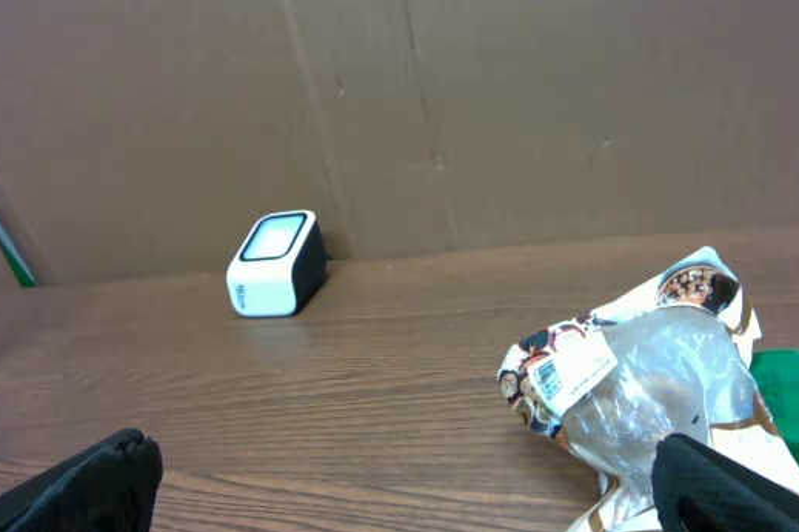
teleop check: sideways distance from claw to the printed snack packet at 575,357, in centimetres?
right by 8.8 centimetres
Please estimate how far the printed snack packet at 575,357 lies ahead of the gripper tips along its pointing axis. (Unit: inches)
about 6.5 inches
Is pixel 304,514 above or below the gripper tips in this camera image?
below
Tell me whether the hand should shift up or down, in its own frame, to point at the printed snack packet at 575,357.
down
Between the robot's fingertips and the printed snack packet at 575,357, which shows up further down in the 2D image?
the robot's fingertips
